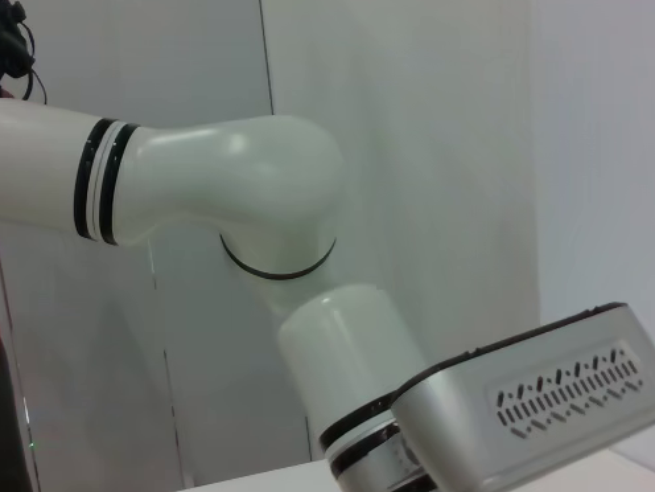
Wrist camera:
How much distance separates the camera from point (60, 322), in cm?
Looks like 201cm.

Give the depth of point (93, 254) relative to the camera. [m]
About 2.01m from the camera.

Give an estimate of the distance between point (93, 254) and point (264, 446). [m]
Estimated: 0.71m.

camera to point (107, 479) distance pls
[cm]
210cm, roughly.

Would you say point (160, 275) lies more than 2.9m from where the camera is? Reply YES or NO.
NO

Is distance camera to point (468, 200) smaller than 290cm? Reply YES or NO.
YES

